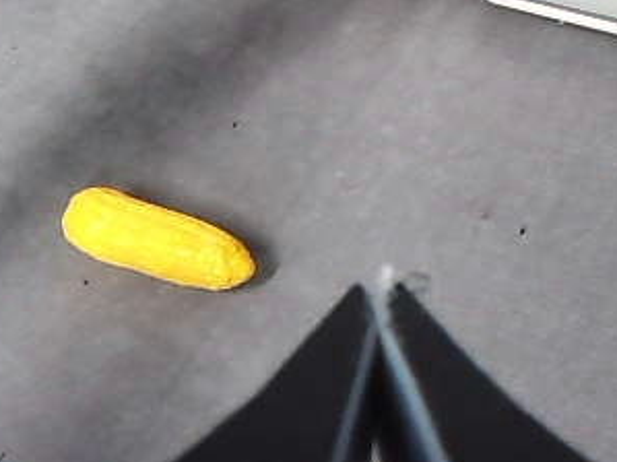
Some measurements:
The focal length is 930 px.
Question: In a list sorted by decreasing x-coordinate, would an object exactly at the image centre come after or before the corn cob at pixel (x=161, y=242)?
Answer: Before.

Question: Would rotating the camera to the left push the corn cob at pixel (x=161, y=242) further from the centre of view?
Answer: No.

